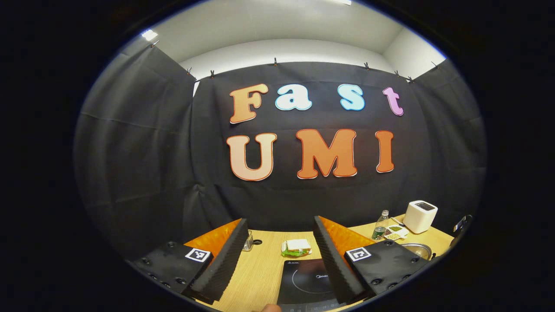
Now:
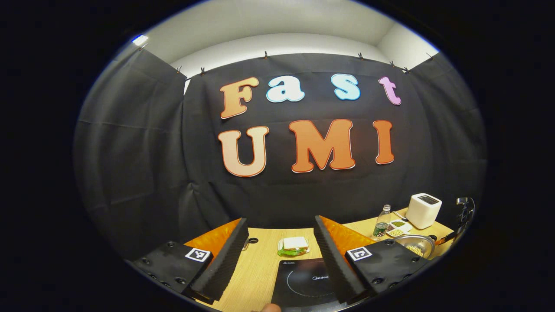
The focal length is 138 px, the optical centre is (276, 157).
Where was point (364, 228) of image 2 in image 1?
[363, 231]
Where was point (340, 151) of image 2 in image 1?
[343, 159]
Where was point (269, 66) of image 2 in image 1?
[279, 74]
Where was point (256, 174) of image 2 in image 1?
[262, 179]
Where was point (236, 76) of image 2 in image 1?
[246, 81]
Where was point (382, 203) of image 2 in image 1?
[381, 208]
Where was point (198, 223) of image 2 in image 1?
[202, 224]
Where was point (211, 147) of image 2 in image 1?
[219, 151]
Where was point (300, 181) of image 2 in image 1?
[304, 187]
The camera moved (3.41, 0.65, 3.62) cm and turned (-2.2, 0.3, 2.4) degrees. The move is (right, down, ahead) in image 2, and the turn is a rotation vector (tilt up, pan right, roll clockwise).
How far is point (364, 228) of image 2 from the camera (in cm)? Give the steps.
Match in image 1: (363, 231)
Lens distortion: too large to triangulate
Estimated depth: about 53.9 cm
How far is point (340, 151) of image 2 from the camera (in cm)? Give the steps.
Match in image 1: (343, 159)
Lens distortion: small
Corrected for the turn = (343, 159) rotated by (2.2, -0.3, -2.4) degrees = (342, 151)
Shift in x = 342 - 340 = 2 px, too small to triangulate
Estimated depth: about 71.2 cm
